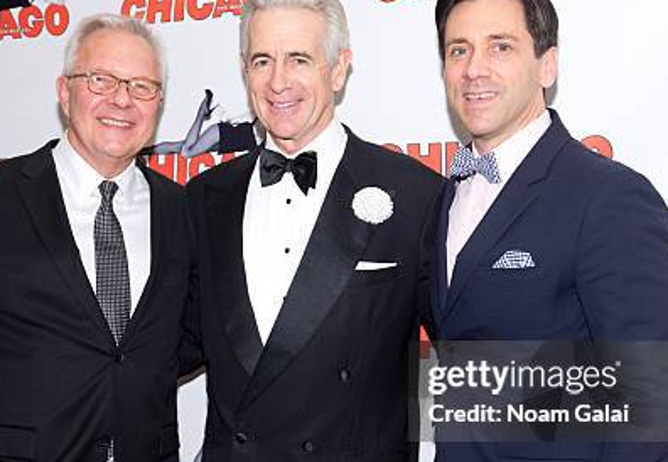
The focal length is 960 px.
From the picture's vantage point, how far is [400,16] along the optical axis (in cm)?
328

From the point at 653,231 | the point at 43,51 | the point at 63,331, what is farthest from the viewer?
the point at 43,51

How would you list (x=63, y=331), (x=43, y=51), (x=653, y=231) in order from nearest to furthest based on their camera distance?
(x=653, y=231)
(x=63, y=331)
(x=43, y=51)

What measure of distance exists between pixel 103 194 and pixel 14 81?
1.46 meters

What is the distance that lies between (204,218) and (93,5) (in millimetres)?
1423

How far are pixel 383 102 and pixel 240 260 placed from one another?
1.02 meters

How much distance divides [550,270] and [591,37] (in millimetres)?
1194

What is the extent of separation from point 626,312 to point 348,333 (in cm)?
70

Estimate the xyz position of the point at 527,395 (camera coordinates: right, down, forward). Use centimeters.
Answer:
(45, 38, 220)

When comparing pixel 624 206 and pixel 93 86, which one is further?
pixel 93 86

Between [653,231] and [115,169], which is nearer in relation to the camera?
[653,231]

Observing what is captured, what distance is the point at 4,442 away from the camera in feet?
8.00

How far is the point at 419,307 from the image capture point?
2.55 m

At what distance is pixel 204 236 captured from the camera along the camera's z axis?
267 cm

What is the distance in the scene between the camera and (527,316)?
215 cm

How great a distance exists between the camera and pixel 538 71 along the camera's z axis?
237 cm

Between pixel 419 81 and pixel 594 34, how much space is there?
585 mm

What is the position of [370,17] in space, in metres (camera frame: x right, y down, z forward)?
(0.12, -0.73, 3.31)

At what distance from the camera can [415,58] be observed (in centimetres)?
327

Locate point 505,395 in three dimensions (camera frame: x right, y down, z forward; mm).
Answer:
(397, 382, 2211)

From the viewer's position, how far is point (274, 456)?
7.80 ft

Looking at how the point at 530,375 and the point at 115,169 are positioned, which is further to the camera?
the point at 115,169

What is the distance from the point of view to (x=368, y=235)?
8.09 ft
